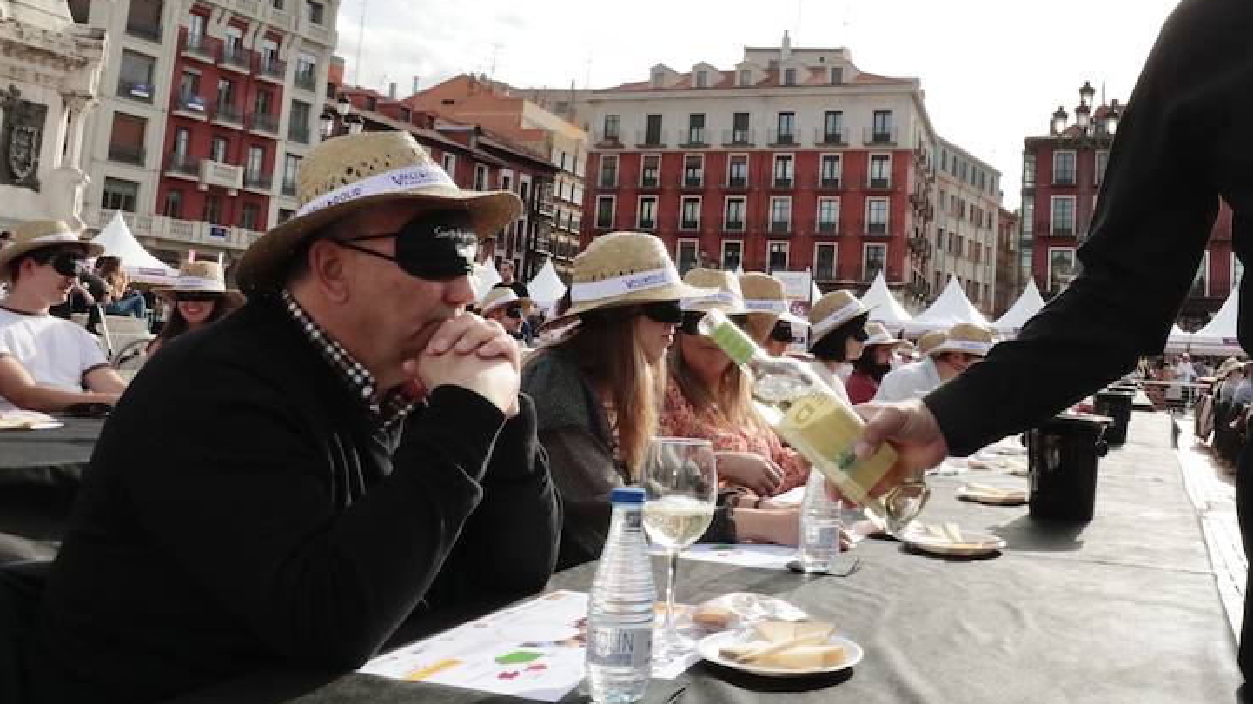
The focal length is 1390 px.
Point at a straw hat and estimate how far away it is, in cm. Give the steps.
Position in the image: (360, 190)
Opposite edges: (237, 263), (510, 192)
Size in the image = sqrt((510 - 237)^2 + (263 - 192)^2) = 282 px
Actual size ≈ 31.9 cm
Distance from the camera = focal length * actual size / size in the image = 1390 * 31.9 / 282 = 157.2 cm
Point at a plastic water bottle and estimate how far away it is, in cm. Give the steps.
Position in the image: (621, 607)
Opposite edges: (614, 703), (628, 487)
Size in the image = sqrt((628 - 614)^2 + (703 - 487)^2) = 216 px
Actual size ≈ 18.4 cm
Distance from the camera = focal length * actual size / size in the image = 1390 * 18.4 / 216 = 118.4 cm
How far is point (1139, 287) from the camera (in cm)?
142.3
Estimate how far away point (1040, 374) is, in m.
1.383
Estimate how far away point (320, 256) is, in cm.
153.7
